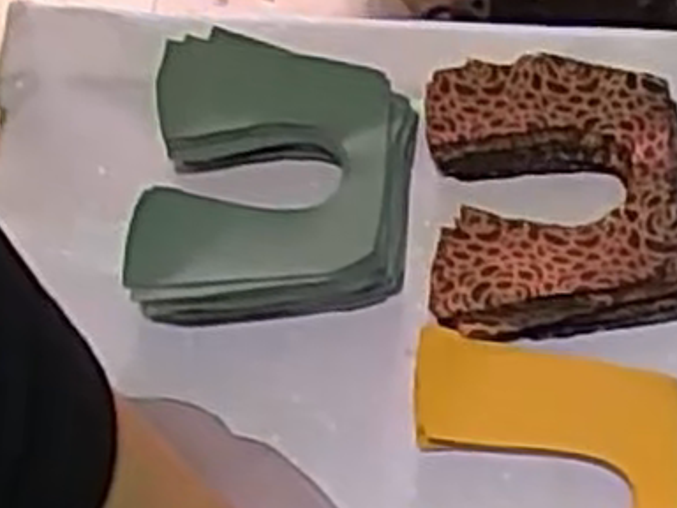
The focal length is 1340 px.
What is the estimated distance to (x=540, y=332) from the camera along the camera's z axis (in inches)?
26.38

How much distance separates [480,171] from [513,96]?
0.145 feet

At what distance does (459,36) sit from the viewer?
77.2 centimetres

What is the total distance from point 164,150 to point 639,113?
25.6cm

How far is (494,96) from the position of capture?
72.2cm

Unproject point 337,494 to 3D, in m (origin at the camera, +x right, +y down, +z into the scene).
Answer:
(0.000, 0.116, 0.642)

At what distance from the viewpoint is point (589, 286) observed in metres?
0.656

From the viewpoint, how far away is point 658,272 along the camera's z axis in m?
0.657

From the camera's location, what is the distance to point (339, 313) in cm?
68.8

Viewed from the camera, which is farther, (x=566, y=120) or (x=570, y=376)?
(x=566, y=120)

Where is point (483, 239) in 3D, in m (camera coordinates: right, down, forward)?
(0.074, -0.008, 0.678)

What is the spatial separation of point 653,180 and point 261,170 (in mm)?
209

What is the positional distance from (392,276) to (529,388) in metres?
0.094

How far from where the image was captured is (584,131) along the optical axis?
0.711 m

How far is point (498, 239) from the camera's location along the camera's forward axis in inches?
26.68

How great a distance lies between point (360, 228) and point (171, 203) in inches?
3.88

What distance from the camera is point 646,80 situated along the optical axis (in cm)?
70.8

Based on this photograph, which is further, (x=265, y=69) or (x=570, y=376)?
(x=265, y=69)

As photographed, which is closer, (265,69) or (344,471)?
(344,471)

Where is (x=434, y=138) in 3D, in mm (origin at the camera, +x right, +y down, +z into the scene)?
(51, -61, 718)

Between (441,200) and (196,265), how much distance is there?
0.482 ft
